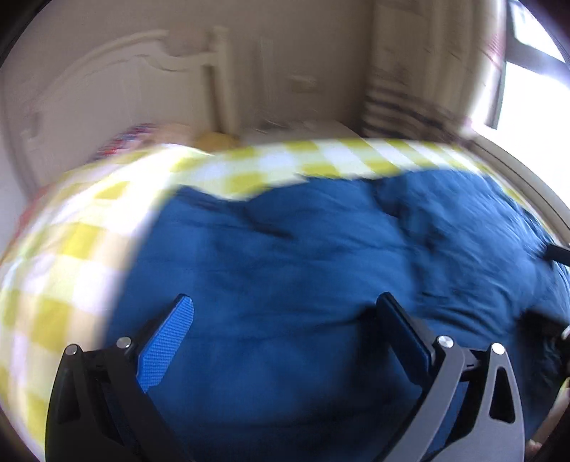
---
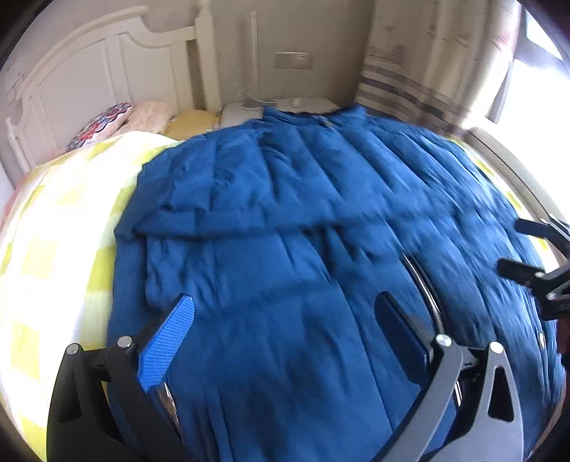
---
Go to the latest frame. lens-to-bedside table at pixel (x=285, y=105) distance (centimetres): 81.7
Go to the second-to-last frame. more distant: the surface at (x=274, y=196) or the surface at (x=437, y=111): surface at (x=437, y=111)
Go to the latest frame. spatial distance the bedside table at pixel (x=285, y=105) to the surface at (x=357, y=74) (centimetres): 45.2
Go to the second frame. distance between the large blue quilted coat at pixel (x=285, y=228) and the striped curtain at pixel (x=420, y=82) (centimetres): 76.1
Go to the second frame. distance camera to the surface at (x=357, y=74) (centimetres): 85.0
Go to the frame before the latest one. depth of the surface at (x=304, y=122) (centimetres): 100.1
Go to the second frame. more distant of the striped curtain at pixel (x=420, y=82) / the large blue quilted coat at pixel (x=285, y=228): striped curtain
